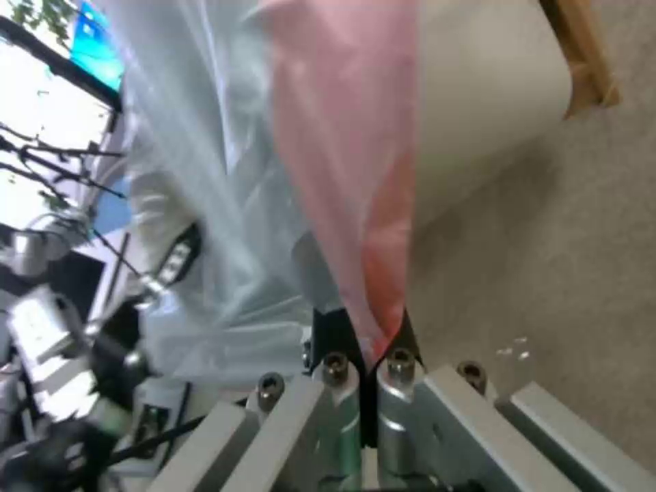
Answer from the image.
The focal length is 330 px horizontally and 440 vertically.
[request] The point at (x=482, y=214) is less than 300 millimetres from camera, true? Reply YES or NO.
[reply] NO
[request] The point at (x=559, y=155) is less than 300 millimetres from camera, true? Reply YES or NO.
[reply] NO
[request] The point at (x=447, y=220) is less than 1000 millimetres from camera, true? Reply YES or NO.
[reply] YES
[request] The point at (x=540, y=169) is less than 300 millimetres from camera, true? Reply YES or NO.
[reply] NO
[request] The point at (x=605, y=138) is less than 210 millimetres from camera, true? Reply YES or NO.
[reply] NO
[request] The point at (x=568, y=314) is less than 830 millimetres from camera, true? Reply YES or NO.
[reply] YES
